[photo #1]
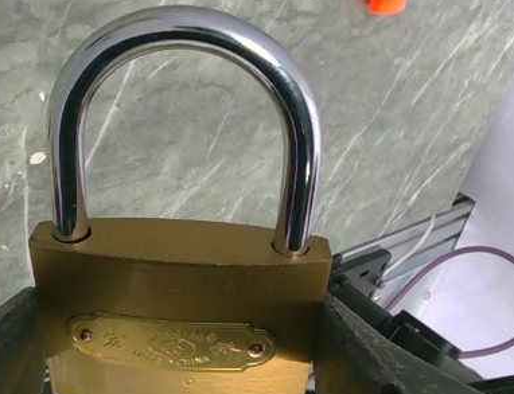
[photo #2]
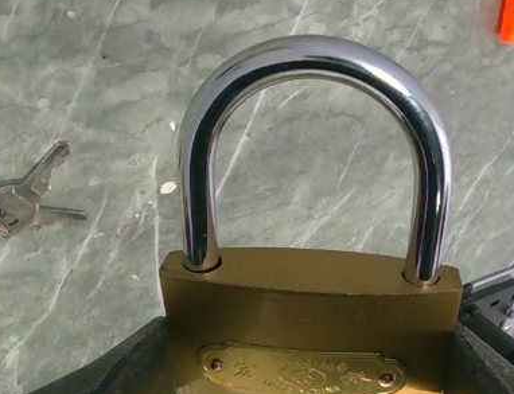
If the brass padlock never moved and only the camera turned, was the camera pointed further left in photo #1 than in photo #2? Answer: No
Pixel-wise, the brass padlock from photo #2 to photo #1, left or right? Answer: Left
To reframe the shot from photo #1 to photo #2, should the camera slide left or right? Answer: Left
